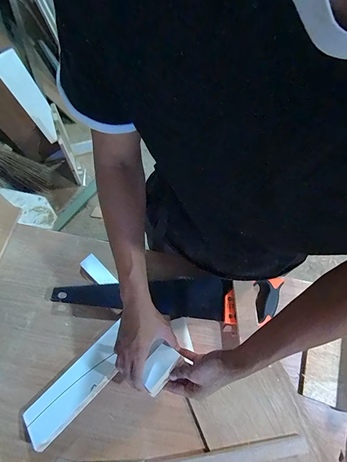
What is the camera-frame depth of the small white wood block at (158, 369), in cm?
50.0
